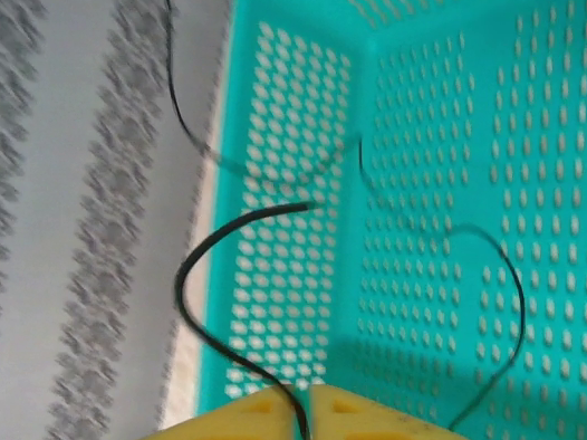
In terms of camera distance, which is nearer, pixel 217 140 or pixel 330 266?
pixel 330 266

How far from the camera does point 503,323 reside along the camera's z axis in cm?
24.7

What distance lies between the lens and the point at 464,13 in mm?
290

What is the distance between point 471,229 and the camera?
26.7 cm

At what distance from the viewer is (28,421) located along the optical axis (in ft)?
1.55

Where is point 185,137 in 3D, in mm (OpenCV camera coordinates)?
(-134, -102, 555)

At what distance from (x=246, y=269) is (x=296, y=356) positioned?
0.07 meters

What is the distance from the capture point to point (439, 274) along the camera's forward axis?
0.28 metres

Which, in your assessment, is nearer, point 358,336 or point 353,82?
point 358,336

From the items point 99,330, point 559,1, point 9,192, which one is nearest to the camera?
point 559,1

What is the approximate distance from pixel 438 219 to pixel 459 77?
3.67 inches

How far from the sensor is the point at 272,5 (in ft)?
1.01

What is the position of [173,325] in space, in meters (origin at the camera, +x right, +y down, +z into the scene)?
(-0.159, 0.140, 0.578)

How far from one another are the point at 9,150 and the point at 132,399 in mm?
328

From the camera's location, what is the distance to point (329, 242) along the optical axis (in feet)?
1.08

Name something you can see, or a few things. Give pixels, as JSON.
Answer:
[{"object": "thin black cable", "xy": [183, 281]}]

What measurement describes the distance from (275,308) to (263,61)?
170 mm

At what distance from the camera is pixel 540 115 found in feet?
0.81
